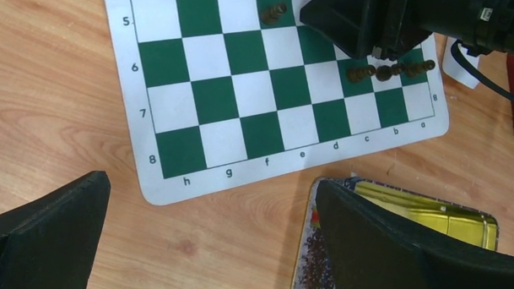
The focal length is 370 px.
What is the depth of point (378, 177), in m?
0.359
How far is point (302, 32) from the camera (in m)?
0.339
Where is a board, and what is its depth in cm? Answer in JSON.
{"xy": [249, 112], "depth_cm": 31.8}
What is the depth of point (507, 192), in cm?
41.4
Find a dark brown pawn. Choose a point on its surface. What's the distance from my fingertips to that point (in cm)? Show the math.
Where the fingertips would meet: pixel (210, 185), depth ≈ 14.9 cm
Dark brown pawn: pixel (273, 11), depth ≈ 30.8 cm
Ahead = object depth - fingertip depth = 30.8 - 14.9 = 15.9 cm
Right of the fingertips ≈ 5.3 cm
Down from the fingertips ≈ -12.7 cm
Straight-line distance = √(ahead² + right² + down²) = √(15.9² + 5.3² + (-12.7)²) = 21.0 cm
